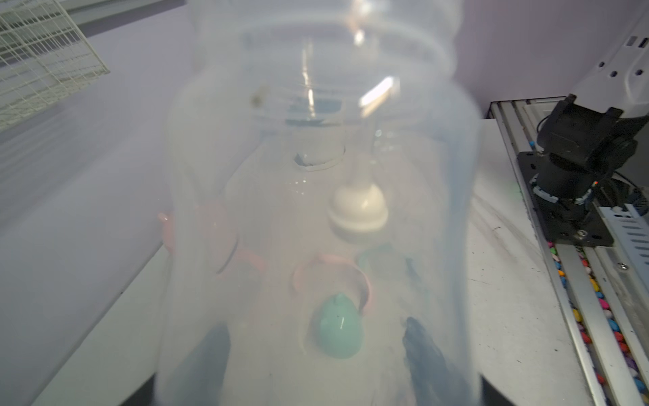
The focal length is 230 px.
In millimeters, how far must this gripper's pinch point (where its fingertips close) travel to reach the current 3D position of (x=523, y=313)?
337

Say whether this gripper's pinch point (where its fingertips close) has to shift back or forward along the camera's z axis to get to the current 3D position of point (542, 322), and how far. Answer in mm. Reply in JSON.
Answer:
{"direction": "forward", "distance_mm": 185}

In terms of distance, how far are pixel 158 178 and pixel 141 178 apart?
0.117 ft

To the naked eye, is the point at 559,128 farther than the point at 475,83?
No

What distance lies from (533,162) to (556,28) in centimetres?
29.9

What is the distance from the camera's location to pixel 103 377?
0.354 m

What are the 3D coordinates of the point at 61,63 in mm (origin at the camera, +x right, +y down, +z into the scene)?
(-404, -199, 356)

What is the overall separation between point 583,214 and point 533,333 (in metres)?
0.197

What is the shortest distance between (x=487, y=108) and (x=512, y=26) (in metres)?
0.178

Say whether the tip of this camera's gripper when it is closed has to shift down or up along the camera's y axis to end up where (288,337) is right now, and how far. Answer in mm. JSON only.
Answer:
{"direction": "down", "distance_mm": 69}

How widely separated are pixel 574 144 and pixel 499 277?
7.53 inches

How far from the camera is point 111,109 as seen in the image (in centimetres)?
44.9

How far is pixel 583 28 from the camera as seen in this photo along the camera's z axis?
48.3 centimetres

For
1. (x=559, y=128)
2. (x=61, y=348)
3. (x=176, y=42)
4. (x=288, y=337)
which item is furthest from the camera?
(x=176, y=42)

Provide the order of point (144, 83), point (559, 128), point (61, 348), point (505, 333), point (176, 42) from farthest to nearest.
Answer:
1. point (176, 42)
2. point (144, 83)
3. point (61, 348)
4. point (559, 128)
5. point (505, 333)

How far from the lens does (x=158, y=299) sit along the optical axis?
0.428 metres

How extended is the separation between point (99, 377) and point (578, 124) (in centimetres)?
77.0

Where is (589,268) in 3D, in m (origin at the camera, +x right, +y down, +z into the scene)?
(0.368, 0.088, 0.311)

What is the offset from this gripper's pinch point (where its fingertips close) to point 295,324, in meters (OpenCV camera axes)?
(-0.023, 0.060, 0.120)

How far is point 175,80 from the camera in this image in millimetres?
563

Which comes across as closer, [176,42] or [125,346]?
[125,346]

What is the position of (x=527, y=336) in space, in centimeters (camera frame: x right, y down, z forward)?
(25.1, 15.4, 27.5)

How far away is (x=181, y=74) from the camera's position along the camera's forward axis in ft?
1.888

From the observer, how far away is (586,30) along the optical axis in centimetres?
48.5

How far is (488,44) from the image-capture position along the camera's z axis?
528 millimetres

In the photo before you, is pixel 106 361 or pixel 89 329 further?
pixel 89 329

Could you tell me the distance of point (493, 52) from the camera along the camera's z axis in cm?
53.5
